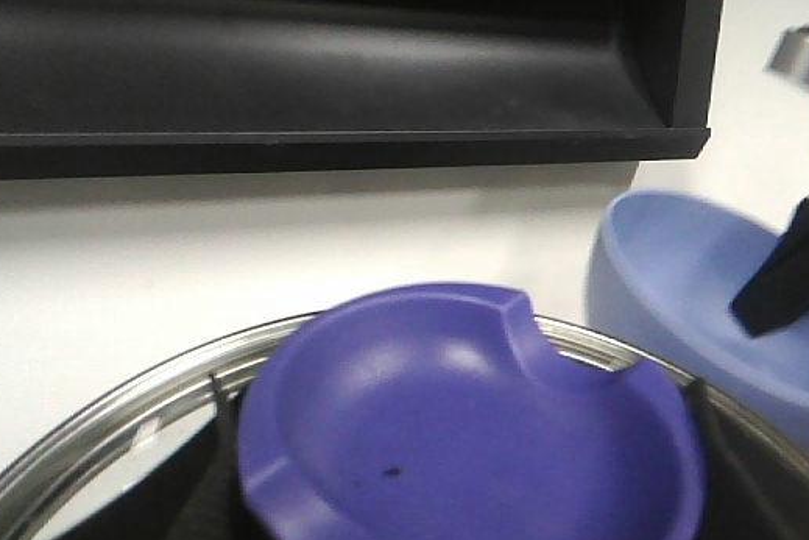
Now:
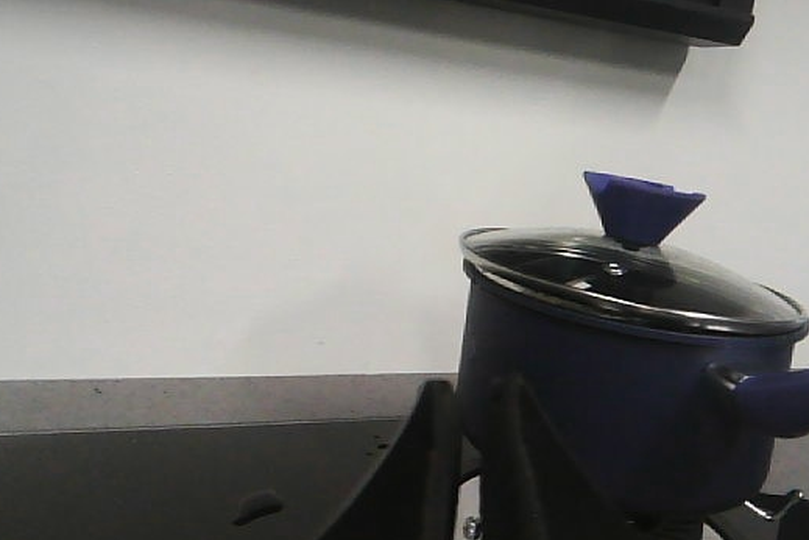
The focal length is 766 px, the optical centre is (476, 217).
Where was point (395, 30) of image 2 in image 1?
[311, 203]
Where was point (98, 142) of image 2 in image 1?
out of view
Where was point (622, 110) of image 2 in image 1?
[577, 231]
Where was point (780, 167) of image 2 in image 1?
hidden
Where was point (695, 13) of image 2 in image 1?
[645, 137]
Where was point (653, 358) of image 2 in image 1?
out of view
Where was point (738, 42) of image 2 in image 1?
[694, 156]
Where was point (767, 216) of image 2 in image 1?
hidden
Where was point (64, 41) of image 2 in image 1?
out of view
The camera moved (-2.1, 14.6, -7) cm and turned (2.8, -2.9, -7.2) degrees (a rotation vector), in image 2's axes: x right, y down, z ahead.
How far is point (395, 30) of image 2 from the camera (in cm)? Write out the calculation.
In image 1: (311, 203)
Lens distortion: small
With the camera's turn undone = (311, 203) rotated by (-2.8, 2.9, 7.2) degrees = (352, 222)
Shift in y = 222 − 30 = 192 px
Pixels from centre = 222 − 217 = 5 px
Depth = (focal length × move down − pixels from centre × move ahead) / shift = (766 × 14.6 − 5 × (-7)) / 192 = (11183.6 − (-35)) / 192 = 11218.6 / 192 = 58.4 cm
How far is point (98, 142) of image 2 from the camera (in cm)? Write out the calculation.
In image 1: out of view, so can't triangulate
Estimated depth ≈ 52.4 cm
